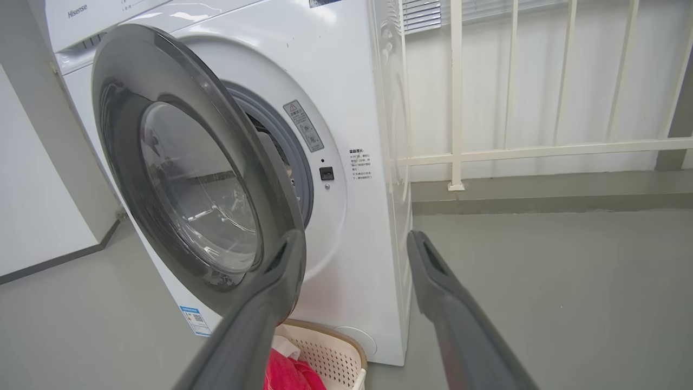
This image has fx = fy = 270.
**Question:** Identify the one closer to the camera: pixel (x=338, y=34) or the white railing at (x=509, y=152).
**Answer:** The nearer to the camera, of pixel (x=338, y=34) and the white railing at (x=509, y=152), is pixel (x=338, y=34).

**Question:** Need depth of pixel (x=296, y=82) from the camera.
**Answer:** The range from the camera to pixel (x=296, y=82) is 353 millimetres.

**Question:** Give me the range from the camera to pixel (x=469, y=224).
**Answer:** The camera's distance to pixel (x=469, y=224) comes out to 1098 millimetres.

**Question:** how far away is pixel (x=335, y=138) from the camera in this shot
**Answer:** Pixel (x=335, y=138) has a depth from the camera of 374 millimetres.

